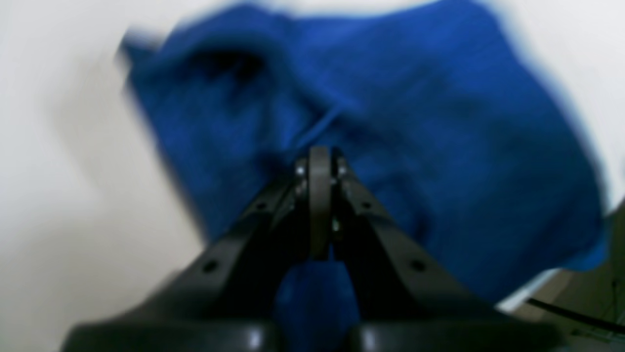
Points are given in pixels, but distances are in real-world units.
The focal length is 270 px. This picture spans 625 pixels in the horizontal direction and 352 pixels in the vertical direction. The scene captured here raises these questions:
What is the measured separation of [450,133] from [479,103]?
0.098 ft

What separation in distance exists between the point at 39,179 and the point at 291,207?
0.409 ft

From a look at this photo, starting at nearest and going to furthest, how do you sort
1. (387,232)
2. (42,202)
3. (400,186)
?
1. (387,232)
2. (42,202)
3. (400,186)

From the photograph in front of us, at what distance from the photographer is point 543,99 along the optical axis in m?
0.198

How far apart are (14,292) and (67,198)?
0.046 metres

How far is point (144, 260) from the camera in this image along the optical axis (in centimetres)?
13.3

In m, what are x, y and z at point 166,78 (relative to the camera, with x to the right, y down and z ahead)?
(-0.076, -0.050, 0.133)

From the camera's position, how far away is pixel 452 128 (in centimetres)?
18.4

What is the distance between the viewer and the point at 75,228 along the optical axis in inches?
4.93

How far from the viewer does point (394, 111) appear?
174 millimetres

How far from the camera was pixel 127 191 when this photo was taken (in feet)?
0.429

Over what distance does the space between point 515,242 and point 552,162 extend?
6.7cm

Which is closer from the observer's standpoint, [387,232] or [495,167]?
[387,232]

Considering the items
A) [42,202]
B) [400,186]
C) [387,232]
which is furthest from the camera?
[400,186]

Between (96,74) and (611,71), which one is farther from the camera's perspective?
(611,71)

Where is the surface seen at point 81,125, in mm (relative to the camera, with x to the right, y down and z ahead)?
(-113, -26, 126)

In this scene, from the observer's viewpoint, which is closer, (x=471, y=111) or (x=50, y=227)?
(x=50, y=227)

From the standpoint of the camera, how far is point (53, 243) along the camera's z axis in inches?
4.81

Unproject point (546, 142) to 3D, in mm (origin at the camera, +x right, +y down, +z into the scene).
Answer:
(171, -28, 196)

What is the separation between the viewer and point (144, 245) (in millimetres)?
134

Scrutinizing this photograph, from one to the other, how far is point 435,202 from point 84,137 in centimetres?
20.3

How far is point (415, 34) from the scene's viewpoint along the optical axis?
17.6 centimetres

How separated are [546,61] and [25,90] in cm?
33.2
